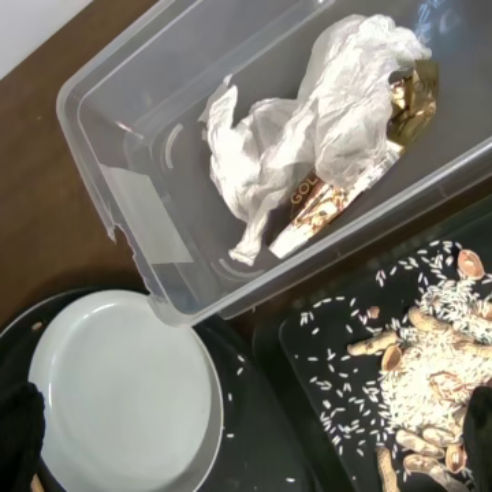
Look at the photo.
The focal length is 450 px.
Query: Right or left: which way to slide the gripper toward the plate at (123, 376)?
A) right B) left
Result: B) left
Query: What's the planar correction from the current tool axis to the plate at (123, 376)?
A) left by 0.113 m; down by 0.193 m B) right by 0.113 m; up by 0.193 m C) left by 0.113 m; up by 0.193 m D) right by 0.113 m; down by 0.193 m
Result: A) left by 0.113 m; down by 0.193 m
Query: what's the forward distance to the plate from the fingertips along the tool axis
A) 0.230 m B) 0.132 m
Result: A) 0.230 m
